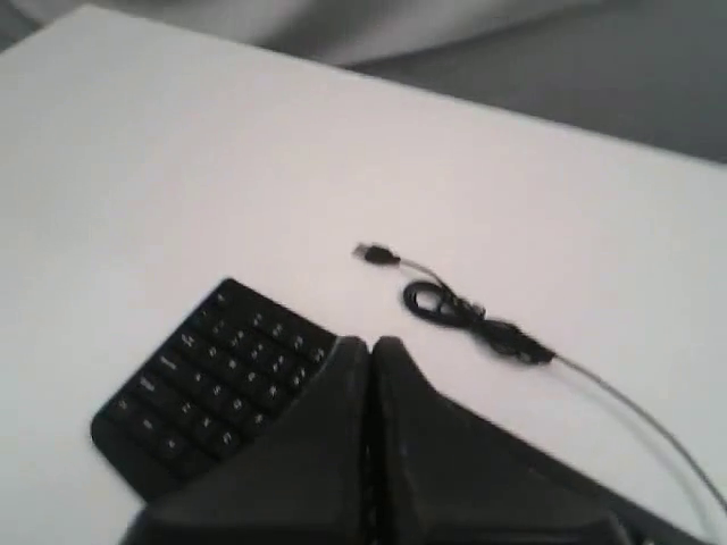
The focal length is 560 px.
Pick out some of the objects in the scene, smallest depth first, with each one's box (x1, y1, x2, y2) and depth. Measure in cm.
- black USB cable: [353, 244, 727, 515]; 38.5 cm
- black keyboard: [92, 279, 336, 500]; 38.8 cm

